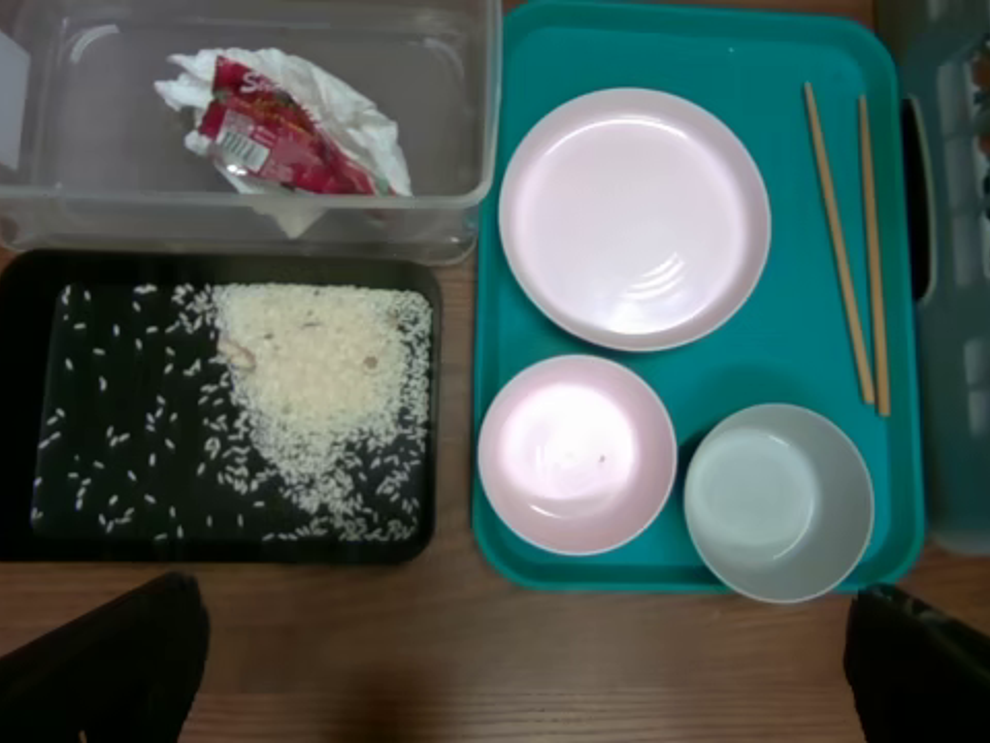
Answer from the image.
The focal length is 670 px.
Give me the fingertip distance to the pink plate at <576, 442>.
1. 18 cm 2. 36 cm 3. 9 cm

2

Along the gripper's forward direction, how far do the fingertips have left to the white plate at <636, 209>?
1. 19 cm 2. 87 cm 3. 41 cm

3

How should I move, left or right, to get my gripper in line with the white plate at <636, 209>?
1. right 2. left

1

